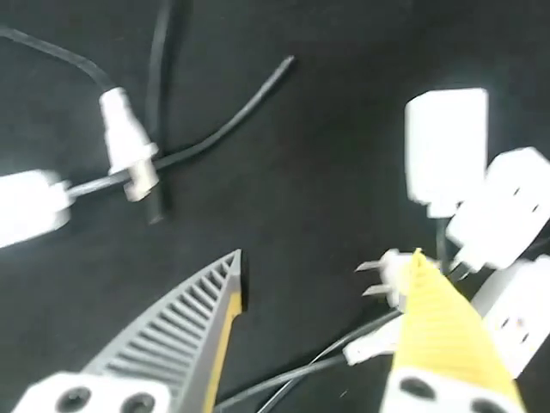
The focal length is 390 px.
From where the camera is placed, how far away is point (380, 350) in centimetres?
19.5

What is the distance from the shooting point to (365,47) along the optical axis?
192mm

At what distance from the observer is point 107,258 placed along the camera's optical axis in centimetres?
20.2

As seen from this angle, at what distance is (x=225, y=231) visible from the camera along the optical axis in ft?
0.654

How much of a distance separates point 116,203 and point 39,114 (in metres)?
0.059

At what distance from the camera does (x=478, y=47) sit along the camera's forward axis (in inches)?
7.51

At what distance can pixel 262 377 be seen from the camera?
8.03 inches

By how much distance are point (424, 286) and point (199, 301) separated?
0.203ft

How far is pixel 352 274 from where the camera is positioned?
0.199 metres

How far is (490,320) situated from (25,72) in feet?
0.848

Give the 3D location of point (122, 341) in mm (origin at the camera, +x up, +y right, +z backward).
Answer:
(-31, -32, -88)

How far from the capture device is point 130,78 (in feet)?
0.642

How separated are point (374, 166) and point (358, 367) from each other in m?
0.103

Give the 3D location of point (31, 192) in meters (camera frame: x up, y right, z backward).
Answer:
(0.004, -0.109, -0.182)

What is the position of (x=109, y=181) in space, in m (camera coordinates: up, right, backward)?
(0.010, -0.075, -0.188)

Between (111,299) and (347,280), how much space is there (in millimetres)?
122

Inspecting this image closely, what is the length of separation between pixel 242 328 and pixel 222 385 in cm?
3.2

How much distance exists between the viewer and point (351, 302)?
0.200m
